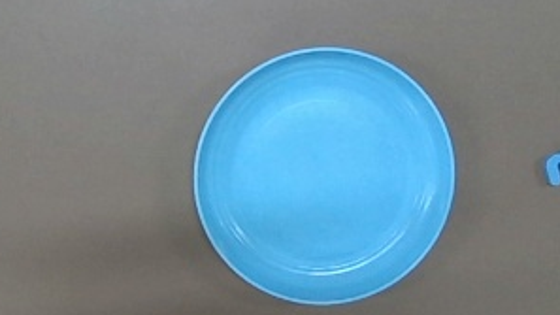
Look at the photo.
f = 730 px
Input: Give me the range from the camera to the blue plate seen at (323, 176). Answer in centimetres.
Output: It's 57.0 cm away.
Input: is the blue plate seen at (323, 176) thinner than 30 cm across
(Y/N)
Output: Y
